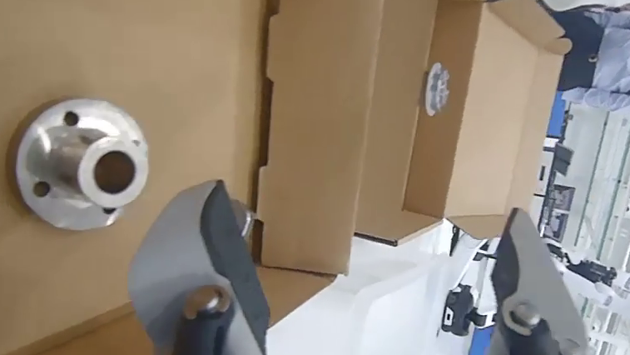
<question>Does the flanged hub surpass 3 centimeters in width? Write 1 for yes and 0 for no.</question>
<answer>1</answer>
